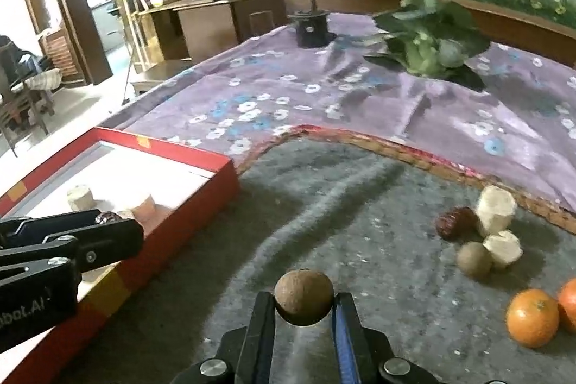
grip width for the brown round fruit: 21 mm.
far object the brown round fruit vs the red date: The red date.
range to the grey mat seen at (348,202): 246 mm.
